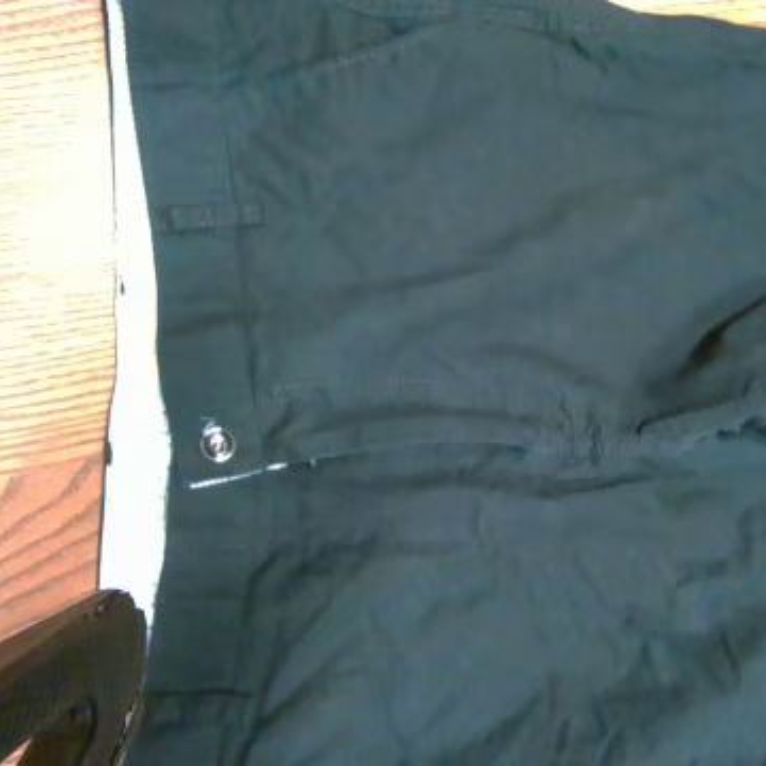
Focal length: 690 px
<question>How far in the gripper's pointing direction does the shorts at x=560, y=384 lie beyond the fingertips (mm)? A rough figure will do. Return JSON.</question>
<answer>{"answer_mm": 274}</answer>
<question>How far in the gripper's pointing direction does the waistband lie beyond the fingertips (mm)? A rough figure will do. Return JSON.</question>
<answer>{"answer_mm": 211}</answer>
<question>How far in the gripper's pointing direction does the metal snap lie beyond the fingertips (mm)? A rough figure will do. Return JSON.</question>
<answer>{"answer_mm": 210}</answer>
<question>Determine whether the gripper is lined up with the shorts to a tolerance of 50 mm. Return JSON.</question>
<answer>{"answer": false}</answer>
